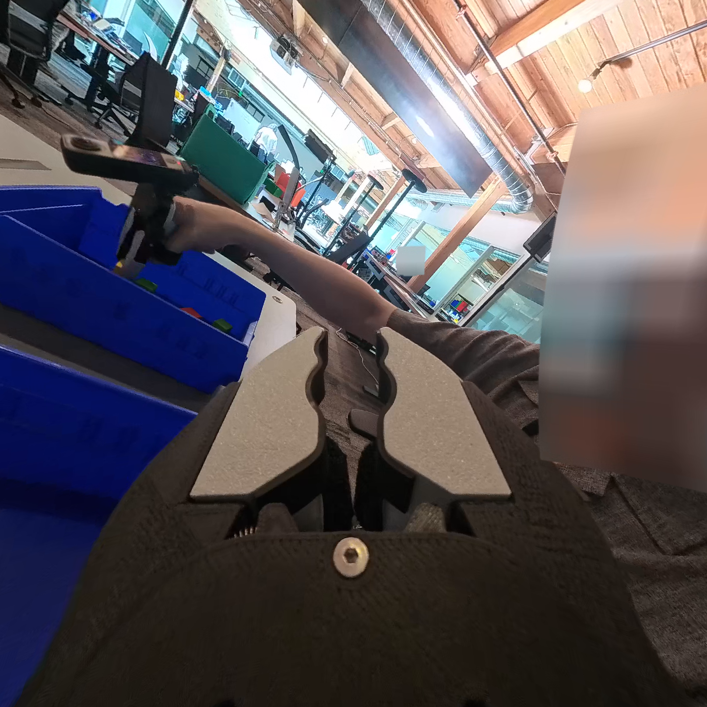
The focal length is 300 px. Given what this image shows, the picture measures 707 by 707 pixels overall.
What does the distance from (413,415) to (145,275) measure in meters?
0.57

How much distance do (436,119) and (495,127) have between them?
726mm

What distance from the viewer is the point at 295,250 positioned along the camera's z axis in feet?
1.48

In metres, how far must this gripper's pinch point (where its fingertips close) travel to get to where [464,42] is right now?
4.71

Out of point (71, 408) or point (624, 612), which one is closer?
point (624, 612)

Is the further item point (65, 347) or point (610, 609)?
point (65, 347)

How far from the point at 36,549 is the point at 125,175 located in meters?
0.37

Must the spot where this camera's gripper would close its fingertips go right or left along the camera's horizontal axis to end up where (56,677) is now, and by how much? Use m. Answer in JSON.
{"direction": "left", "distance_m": 0.040}

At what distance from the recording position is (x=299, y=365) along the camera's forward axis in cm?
10.2

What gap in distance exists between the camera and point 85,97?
3.63 metres

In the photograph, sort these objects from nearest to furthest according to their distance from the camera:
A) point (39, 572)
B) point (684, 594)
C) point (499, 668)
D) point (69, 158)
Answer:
point (499, 668)
point (39, 572)
point (684, 594)
point (69, 158)

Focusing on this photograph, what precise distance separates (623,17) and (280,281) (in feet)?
10.80

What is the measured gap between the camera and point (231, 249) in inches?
111.52

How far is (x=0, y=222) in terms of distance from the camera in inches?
10.74

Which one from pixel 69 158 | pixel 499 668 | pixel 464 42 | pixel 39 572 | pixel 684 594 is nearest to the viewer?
pixel 499 668

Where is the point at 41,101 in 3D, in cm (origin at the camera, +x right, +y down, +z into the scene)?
(-308.1, -249.5, 293.2)

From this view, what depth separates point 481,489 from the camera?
0.06 m

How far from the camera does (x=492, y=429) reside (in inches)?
3.05

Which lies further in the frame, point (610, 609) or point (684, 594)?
point (684, 594)

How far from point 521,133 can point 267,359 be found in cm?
499.5

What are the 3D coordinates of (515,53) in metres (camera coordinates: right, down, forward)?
(1.479, -2.745, 2.711)

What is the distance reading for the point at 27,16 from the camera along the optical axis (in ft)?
7.55

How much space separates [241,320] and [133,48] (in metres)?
6.67

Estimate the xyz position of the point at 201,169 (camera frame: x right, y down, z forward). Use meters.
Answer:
(-0.877, -1.064, 1.713)

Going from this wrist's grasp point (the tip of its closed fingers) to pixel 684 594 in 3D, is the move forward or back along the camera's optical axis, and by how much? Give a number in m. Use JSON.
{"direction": "forward", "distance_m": 0.077}

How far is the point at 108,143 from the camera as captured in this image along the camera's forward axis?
0.34m

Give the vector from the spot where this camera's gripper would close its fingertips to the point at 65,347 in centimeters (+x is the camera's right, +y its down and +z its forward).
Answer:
(-31.6, 0.3, 18.2)
